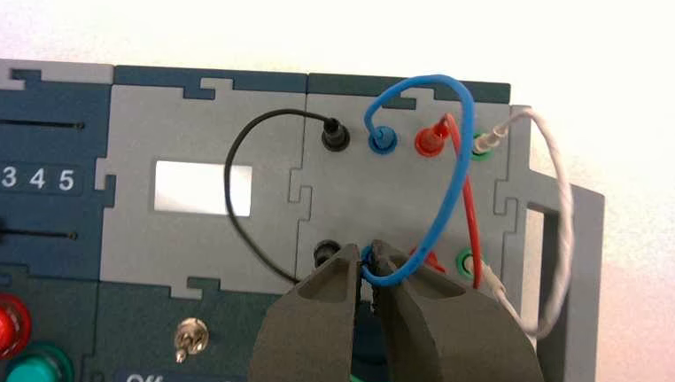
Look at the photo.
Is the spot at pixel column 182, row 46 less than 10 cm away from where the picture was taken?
nope
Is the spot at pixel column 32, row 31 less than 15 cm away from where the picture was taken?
nope
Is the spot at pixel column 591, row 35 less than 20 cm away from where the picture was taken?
nope
